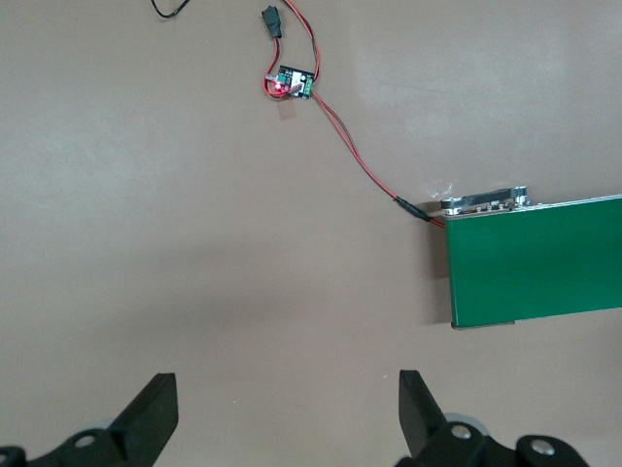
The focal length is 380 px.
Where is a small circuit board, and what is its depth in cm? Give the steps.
Position in the image: (290, 78)
Edges: (276, 78), (311, 87)
Size in the image = √((311 − 276)² + (87 − 78)²) = 36 px
Physical size ≈ 4.9 cm
Distance from the camera = focal length × physical size / size in the image = 380 × 4.9 / 36 = 51.7 cm
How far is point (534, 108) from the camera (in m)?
0.521
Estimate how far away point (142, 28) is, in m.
0.517
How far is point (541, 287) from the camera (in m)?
0.495
